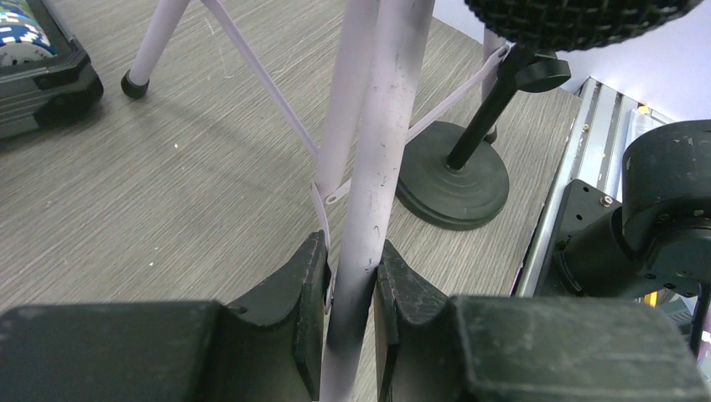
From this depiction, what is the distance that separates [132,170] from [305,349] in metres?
0.25

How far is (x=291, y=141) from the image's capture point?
0.32m

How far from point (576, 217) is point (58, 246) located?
410mm

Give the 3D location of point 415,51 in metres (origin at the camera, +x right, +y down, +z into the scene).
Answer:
(0.015, -0.037, 0.089)

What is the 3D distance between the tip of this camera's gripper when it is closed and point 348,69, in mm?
81

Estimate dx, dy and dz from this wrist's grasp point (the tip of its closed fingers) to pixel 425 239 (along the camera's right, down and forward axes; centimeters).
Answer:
(6.1, 1.2, 14.9)

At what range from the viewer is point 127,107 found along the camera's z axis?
306 mm

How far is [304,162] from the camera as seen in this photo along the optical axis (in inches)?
12.35

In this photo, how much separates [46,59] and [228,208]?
158mm

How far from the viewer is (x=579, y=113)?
0.44 m

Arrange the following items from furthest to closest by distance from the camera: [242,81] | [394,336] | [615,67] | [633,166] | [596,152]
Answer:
1. [615,67]
2. [596,152]
3. [242,81]
4. [633,166]
5. [394,336]

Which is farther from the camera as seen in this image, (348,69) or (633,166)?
(633,166)

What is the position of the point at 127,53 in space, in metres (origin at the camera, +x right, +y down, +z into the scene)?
(-0.215, -0.141, 0.338)

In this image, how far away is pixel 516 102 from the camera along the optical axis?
424 mm

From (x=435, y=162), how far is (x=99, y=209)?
0.874ft

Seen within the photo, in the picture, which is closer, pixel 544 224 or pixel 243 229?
pixel 243 229

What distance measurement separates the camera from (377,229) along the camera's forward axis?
0.11 metres

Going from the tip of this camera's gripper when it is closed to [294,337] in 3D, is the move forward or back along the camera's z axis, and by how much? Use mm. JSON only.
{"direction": "back", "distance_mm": 73}

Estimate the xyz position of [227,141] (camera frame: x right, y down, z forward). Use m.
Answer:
(-0.109, -0.051, 0.309)

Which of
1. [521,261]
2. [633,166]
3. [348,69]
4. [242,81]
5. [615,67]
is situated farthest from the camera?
[615,67]

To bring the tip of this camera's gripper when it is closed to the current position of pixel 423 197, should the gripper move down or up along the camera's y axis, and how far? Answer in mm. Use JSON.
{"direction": "up", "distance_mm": 22}

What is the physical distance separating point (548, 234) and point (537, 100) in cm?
19.4

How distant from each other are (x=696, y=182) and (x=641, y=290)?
93 mm

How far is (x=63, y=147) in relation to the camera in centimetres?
27.3

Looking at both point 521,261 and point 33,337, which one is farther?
point 521,261

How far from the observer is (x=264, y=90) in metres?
0.35

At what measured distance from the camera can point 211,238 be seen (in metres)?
0.26
